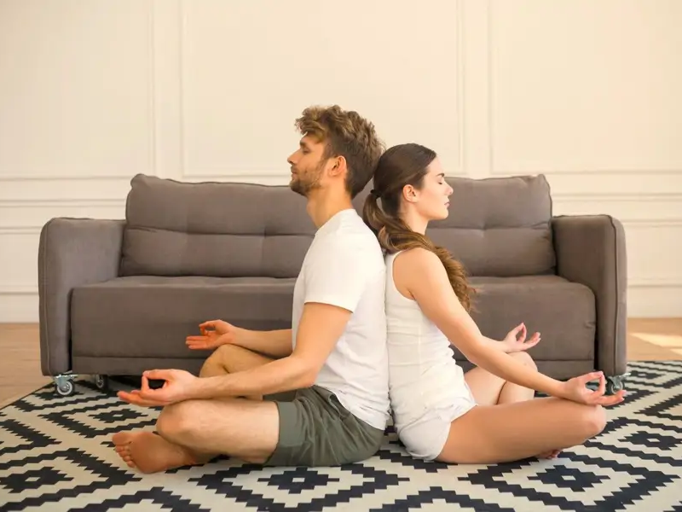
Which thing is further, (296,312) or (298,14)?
(298,14)

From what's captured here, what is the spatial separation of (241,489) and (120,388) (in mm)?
1342

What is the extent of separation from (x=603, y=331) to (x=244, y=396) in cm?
140

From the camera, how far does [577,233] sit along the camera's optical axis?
290cm

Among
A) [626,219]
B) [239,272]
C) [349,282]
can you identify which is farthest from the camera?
[626,219]

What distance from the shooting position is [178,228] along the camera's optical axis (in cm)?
331

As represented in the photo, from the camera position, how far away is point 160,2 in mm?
4955

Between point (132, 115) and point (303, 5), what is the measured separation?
1282 mm

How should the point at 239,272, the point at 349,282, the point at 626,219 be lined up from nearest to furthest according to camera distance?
the point at 349,282
the point at 239,272
the point at 626,219

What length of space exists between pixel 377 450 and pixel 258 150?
3279mm

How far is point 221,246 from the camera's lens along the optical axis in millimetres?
3266

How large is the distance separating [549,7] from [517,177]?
1949 millimetres

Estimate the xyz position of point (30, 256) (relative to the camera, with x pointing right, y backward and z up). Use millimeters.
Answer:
(-1978, -4997, -3)

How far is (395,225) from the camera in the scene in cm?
190

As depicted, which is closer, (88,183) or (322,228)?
(322,228)

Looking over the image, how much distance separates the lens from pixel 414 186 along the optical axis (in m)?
1.89

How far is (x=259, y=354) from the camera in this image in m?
2.07

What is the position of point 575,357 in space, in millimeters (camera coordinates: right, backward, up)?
(813, -2695, -353)

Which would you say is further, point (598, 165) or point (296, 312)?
point (598, 165)

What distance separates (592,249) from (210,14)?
3.15 meters

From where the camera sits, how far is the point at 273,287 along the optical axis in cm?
274

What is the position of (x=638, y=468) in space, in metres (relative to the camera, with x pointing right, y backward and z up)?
(0.71, -1.85, -0.50)

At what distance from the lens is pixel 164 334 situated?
2.73m
